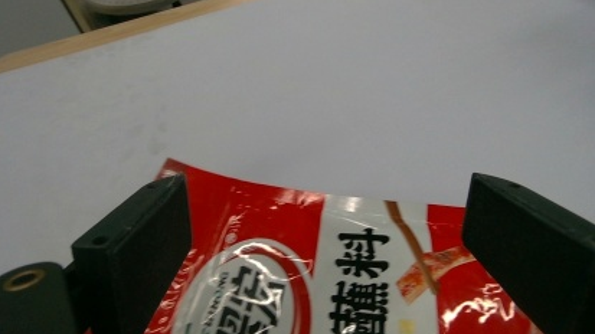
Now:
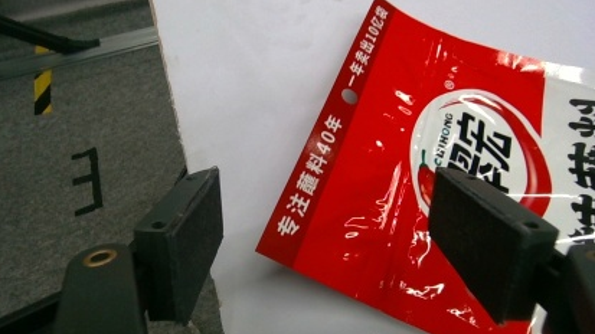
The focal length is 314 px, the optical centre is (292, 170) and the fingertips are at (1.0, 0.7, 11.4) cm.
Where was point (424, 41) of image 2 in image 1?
[214, 193]
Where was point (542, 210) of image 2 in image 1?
out of view
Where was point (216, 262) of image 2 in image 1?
out of view
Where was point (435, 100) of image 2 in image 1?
[212, 260]
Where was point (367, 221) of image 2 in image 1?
out of view
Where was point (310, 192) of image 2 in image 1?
out of view
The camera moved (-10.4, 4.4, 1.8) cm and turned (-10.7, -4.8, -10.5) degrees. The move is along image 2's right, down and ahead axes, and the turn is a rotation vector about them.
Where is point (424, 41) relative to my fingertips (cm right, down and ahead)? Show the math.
Match in image 1: (214, 193)
Lens distortion: small
With the camera's turn undone = (214, 193) rotated by (10.7, 4.8, 10.5) degrees = (243, 122)
Parallax in x = 243 − 424 = -181 px
Pixels from centre = 243 − 292 = -49 px
Depth = (focal length × move right − pixels from centre × move ahead) / parallax = (314 × (-10.4) − (-49) × 1.8) / (-181) = (-3265.6 − (-88.2)) / (-181) = -3177.4 / (-181) = 17.6 cm
Right of the camera = (x − centre x) × depth / focal length = (424 − 292) × 17.6 / 314 = 7.4 cm
Down from the camera = (y − centre y) × depth / focal length = (41 − 170) × 17.6 / 314 = -7.2 cm
Offset = (right, down, depth) − fingertips = (7.4, -7.2, 17.6) − (1.0, 0.7, 11.4) = (6.4, -7.9, 6.2) cm
Is that point where the fingertips would close? no
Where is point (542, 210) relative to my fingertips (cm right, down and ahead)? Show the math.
Match in image 1: out of view, so can't triangulate
Estimated depth ≈ 13.1 cm
Right of the camera = (x − centre x) × depth / focal length = (542 − 292) × 13.1 / 314 = 10.4 cm
Down from the camera = (y − centre y) × depth / focal length = (210 − 170) × 13.1 / 314 = 1.7 cm
Offset = (right, down, depth) − fingertips = (10.4, 1.7, 13.1) − (1.0, 0.7, 11.4) = (9.4, 1.0, 1.7) cm
Is that point where the fingertips would close? no
